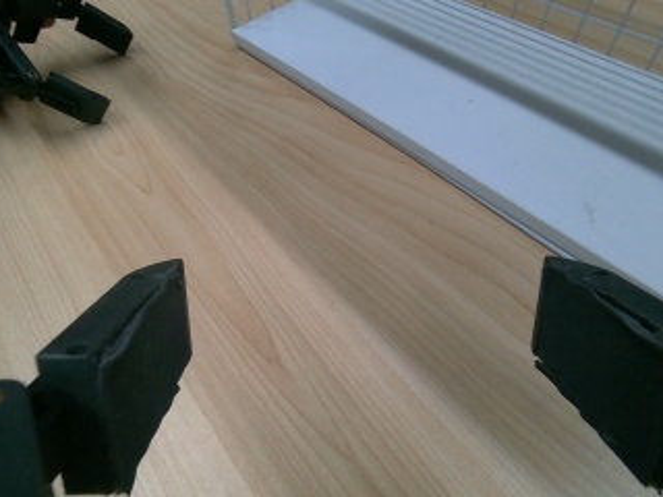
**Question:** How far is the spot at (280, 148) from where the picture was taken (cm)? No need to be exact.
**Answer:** About 30 cm

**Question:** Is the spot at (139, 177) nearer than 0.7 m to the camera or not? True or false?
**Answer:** True

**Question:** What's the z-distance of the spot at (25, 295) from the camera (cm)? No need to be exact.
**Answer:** About 24 cm

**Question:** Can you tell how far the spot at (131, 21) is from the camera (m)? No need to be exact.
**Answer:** About 0.41 m

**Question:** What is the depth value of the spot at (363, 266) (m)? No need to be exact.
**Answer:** About 0.24 m

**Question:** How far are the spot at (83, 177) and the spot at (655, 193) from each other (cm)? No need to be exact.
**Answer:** About 34 cm

